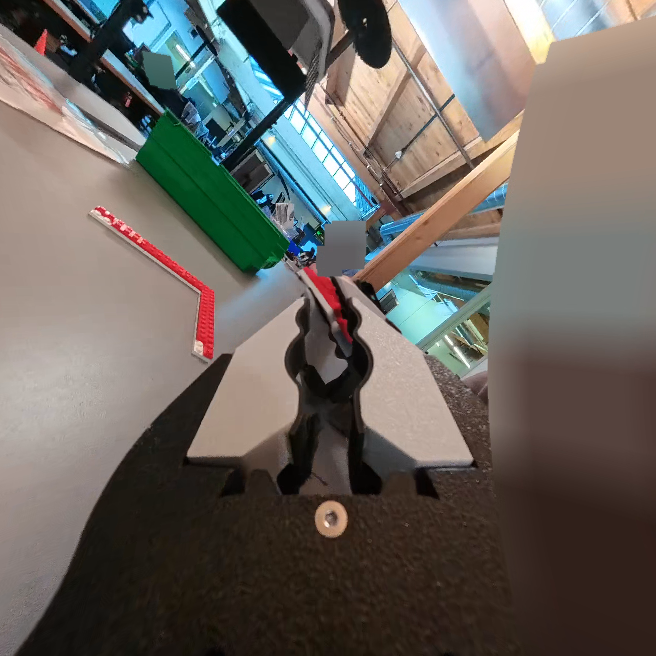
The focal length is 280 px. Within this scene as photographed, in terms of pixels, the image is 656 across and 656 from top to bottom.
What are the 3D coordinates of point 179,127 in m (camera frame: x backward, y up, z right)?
(-0.468, 0.341, -0.253)

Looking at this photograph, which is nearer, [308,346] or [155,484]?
[155,484]

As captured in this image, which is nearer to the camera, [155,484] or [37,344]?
[155,484]

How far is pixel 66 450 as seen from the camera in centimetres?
11.0

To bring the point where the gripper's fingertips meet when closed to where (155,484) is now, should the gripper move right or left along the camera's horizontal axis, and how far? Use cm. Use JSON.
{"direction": "left", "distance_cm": 3.7}

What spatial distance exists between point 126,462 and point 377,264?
1984mm

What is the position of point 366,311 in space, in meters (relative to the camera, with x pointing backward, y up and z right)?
(-0.119, 0.007, 0.017)

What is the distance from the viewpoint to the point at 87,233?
0.726ft

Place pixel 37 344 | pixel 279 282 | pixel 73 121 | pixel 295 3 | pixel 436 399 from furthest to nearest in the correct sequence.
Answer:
pixel 279 282 > pixel 295 3 > pixel 73 121 > pixel 37 344 > pixel 436 399

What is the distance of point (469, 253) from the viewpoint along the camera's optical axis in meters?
4.318

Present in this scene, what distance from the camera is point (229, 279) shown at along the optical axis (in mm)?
444

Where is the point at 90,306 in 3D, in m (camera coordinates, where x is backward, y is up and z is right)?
(-0.170, 0.013, -0.147)

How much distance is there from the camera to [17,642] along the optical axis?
72 millimetres

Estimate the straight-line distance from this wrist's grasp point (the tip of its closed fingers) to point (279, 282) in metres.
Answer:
0.684

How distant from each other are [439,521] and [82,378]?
16.6 centimetres

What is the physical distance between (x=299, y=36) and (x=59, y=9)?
175.4 cm

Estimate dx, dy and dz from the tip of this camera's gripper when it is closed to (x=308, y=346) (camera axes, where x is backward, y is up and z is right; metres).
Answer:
(-0.031, -0.027, -0.014)

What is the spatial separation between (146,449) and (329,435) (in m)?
0.288

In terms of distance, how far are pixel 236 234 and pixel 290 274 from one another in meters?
0.720

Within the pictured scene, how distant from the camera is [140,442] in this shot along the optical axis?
0.066 meters

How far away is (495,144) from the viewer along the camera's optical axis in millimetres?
2949

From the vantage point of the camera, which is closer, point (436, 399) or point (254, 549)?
point (254, 549)

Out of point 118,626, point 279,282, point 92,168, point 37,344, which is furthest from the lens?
point 279,282

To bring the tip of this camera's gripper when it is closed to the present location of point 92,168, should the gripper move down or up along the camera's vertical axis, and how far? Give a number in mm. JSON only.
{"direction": "up", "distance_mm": 168}

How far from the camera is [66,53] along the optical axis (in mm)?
3585

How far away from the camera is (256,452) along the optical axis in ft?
0.212

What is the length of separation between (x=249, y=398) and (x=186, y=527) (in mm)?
34
